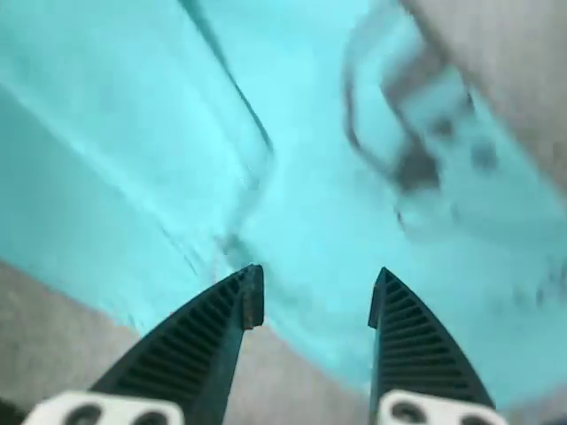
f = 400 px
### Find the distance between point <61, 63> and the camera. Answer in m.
0.173

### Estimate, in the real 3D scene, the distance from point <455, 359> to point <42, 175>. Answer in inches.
7.5

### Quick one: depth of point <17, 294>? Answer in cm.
22.6

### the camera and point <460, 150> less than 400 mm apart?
yes

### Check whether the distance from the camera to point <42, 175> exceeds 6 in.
yes

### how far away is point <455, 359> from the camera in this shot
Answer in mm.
87

